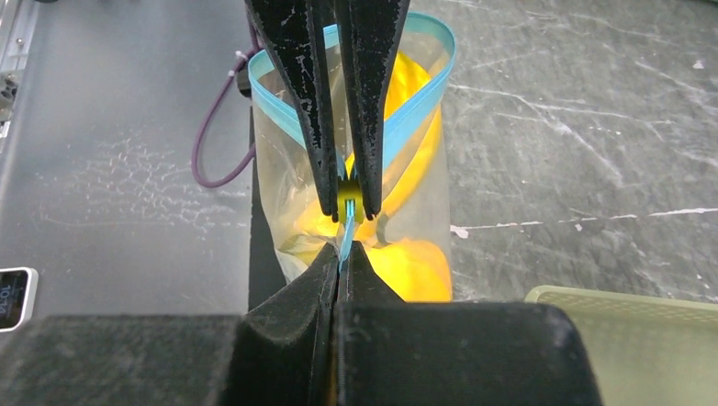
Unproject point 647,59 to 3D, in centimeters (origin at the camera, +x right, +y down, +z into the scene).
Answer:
(35.7, -17.7, 48.4)

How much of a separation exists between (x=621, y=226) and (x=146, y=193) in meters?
0.570

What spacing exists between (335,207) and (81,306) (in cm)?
50.2

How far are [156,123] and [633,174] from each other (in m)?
0.604

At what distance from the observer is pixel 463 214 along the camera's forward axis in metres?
0.456

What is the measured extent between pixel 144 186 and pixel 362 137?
500 millimetres

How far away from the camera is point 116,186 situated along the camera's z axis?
0.527 meters

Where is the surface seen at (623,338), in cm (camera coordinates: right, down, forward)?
(26.5, 13.6, 39.5)

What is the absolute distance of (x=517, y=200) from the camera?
452 mm

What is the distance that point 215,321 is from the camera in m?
0.033

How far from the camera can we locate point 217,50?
1.877ft

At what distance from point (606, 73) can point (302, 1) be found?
20.64 inches

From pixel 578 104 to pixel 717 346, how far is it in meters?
0.288

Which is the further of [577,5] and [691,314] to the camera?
[577,5]

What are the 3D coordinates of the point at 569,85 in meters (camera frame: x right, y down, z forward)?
(0.260, -0.145, 0.486)

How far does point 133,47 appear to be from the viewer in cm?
59.8

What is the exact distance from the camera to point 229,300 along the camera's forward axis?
45.8 cm

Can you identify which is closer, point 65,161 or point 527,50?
point 527,50

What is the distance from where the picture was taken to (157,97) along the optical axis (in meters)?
0.562

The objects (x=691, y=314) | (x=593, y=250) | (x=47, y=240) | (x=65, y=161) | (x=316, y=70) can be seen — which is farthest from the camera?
(x=65, y=161)

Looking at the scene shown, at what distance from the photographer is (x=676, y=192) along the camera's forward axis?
0.431 meters

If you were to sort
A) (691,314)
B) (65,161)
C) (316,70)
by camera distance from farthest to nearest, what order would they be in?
1. (65,161)
2. (691,314)
3. (316,70)

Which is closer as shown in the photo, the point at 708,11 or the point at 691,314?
the point at 691,314
